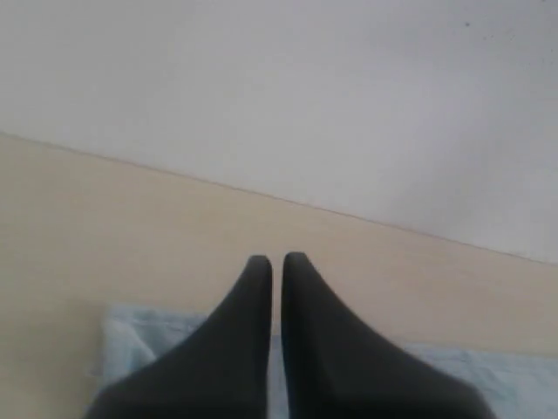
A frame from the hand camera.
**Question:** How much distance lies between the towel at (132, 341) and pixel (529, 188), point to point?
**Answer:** Close to 49.6 centimetres.

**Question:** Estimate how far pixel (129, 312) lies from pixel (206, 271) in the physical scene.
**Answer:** Straight line: 9.2 centimetres.

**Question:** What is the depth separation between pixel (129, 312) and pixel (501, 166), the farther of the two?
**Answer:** It's 11.0 centimetres deeper.

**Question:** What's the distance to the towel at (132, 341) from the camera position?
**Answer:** About 39.4 centimetres.

